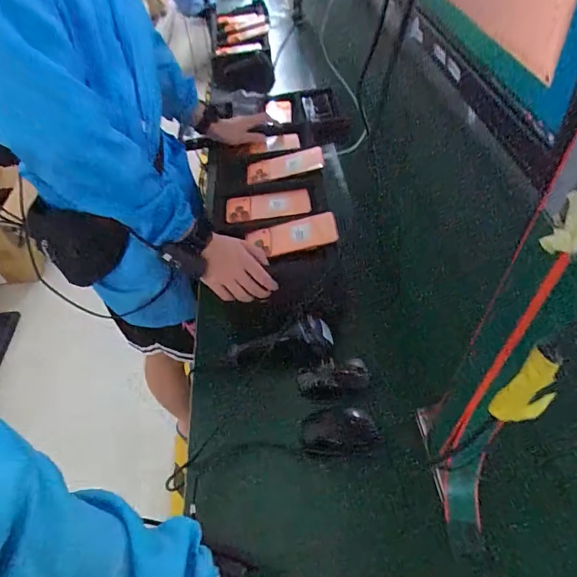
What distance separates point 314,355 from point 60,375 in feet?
5.717

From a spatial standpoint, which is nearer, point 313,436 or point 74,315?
point 313,436

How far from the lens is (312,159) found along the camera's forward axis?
845mm

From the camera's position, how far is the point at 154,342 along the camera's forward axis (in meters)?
0.902

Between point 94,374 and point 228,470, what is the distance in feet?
5.413

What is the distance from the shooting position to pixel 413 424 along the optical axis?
601 mm

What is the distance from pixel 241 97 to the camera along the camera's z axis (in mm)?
1326

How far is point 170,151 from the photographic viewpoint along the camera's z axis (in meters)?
0.767

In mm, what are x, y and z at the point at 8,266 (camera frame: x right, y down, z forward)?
(-1162, -90, 1721)

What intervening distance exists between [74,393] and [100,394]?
0.401ft

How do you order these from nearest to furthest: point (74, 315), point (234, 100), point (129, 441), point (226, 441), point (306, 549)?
point (306, 549) → point (226, 441) → point (234, 100) → point (74, 315) → point (129, 441)

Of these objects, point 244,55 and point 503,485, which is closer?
point 503,485

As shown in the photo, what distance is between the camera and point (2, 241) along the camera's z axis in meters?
1.635

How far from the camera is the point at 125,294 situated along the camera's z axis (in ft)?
2.573

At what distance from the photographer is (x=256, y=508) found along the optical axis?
58.0cm

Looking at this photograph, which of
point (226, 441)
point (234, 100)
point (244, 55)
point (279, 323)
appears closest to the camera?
point (226, 441)

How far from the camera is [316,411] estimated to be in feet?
2.072

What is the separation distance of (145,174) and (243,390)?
1.173ft

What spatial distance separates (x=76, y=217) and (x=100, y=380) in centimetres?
153.8

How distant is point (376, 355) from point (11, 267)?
169.2 centimetres

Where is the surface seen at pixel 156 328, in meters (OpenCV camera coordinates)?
(-0.277, 0.084, 0.868)

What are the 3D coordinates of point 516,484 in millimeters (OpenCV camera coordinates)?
(281, 242, 513)

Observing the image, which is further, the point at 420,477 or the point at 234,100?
the point at 234,100
